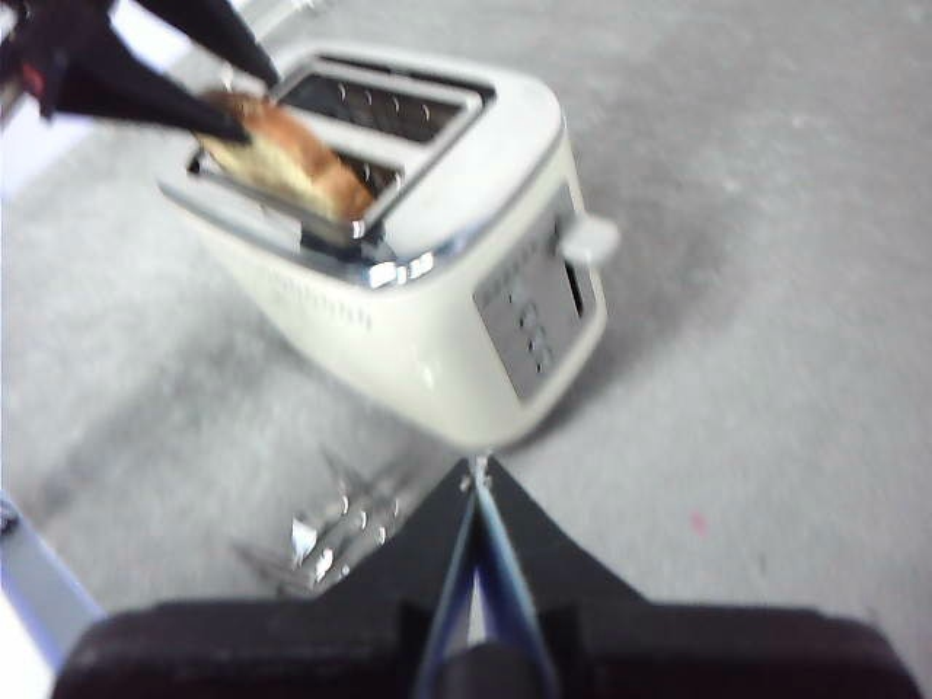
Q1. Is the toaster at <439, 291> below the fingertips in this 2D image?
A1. No

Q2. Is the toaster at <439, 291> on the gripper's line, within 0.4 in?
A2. No

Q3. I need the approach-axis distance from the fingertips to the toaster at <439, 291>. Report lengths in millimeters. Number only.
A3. 184

